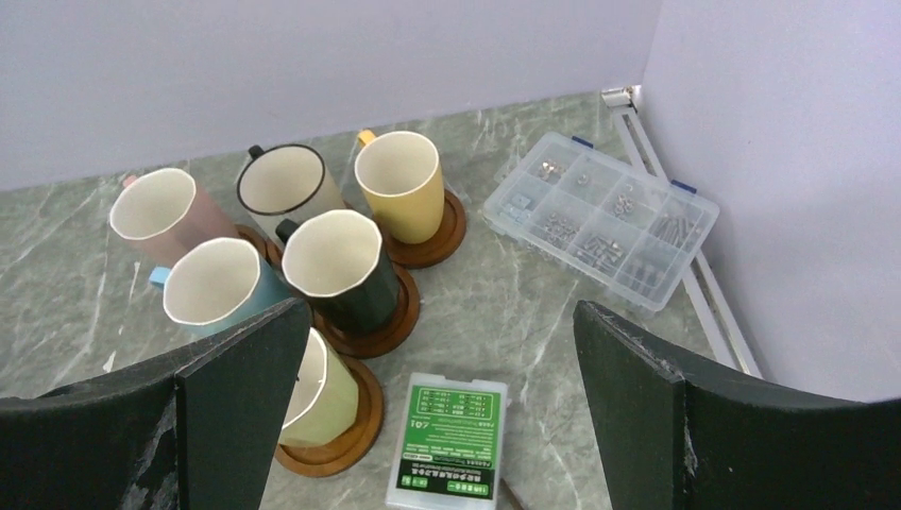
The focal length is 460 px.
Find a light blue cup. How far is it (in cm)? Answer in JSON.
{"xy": [220, 284], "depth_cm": 40.5}
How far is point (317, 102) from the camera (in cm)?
58.7
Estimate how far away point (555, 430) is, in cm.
40.3
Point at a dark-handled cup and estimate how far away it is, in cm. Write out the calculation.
Pixel: (336, 262)
Endpoints: (317, 215), (363, 333)
Span in pixels = sqrt((363 - 317)**2 + (333 - 215)**2) = 127 px
Real span ~ 11.3 cm
Depth = focal length * real span / span in pixels = 460 * 11.3 / 127 = 40.9 cm
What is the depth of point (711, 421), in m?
0.069
